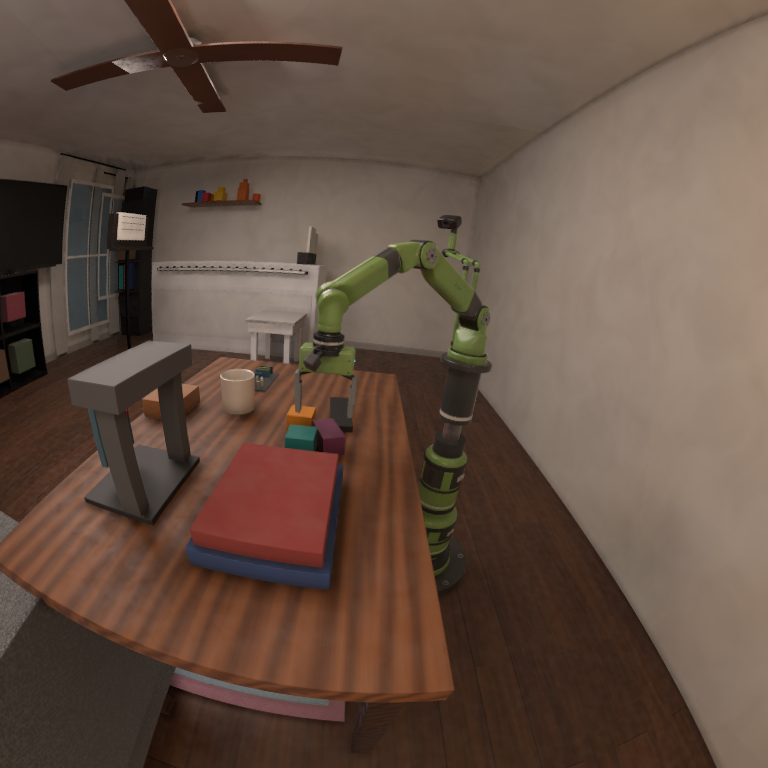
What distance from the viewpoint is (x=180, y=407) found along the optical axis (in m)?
0.552

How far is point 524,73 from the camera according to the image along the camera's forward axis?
1.418 meters

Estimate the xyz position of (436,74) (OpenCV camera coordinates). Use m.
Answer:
(0.367, -2.162, 1.673)

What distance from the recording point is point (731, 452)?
29.95 inches

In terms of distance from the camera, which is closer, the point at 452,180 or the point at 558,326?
the point at 558,326

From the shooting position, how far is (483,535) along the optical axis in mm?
1582

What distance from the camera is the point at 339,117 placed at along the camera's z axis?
2.602 metres

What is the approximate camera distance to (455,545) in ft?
4.749

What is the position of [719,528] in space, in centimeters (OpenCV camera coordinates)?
(123.5, 53.2, 73.7)

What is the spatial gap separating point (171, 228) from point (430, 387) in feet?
14.664

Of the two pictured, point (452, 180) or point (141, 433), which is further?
point (452, 180)

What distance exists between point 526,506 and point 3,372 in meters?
4.689

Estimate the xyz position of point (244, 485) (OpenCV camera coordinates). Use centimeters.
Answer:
(-21.3, 15.5, 47.6)

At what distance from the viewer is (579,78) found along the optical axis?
4.146 feet

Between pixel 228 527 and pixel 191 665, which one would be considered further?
pixel 228 527

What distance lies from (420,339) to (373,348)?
68.9cm

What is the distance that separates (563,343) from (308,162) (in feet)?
13.234

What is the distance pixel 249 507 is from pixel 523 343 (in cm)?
273.1

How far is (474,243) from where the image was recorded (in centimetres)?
431.2

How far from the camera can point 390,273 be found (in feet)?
2.355

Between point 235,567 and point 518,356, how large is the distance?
9.310ft

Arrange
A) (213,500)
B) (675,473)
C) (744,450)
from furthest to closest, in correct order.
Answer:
1. (675,473)
2. (744,450)
3. (213,500)

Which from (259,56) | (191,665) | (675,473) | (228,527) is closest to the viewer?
(191,665)
